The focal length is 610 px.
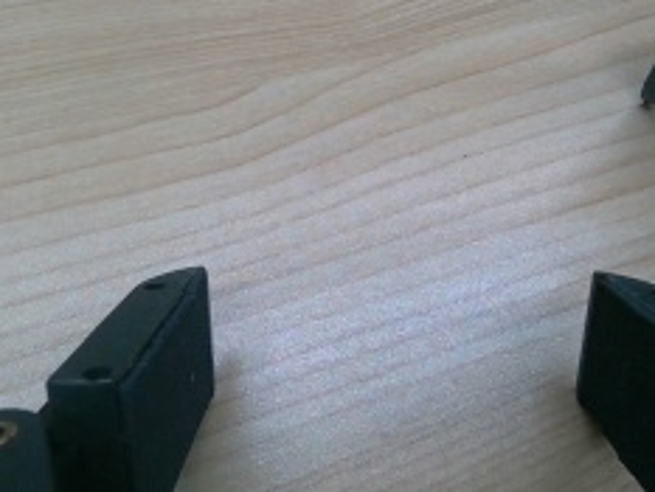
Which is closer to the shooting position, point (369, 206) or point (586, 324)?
point (586, 324)

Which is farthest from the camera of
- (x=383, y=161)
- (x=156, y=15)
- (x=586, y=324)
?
(x=156, y=15)

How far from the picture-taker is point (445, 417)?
10.3 cm

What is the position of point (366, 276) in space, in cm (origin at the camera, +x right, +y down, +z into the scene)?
(0.8, 0.6, 11.8)

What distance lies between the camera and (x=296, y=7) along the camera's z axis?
0.528ft

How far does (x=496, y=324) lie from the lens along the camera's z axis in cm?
11.2

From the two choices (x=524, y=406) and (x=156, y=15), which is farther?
(x=156, y=15)

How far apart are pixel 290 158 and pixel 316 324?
0.040 metres

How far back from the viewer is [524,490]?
0.315ft

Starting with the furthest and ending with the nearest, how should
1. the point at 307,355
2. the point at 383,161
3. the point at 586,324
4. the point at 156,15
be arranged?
the point at 156,15 > the point at 383,161 > the point at 307,355 > the point at 586,324

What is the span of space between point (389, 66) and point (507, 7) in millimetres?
39

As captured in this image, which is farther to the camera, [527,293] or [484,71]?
[484,71]

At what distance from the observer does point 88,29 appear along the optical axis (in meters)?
0.157

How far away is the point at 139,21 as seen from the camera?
159 mm

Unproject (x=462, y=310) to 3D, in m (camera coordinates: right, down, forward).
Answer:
(0.025, 0.012, 0.114)

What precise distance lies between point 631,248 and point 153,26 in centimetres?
12.4

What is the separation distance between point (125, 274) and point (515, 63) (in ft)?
0.338

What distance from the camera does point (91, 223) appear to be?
0.411 ft

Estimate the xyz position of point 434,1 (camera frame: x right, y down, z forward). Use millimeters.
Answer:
(28, -64, 162)

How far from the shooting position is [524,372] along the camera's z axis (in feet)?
0.351

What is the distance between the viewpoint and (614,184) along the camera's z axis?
0.423 feet

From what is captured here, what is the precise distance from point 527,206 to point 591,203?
0.014 metres
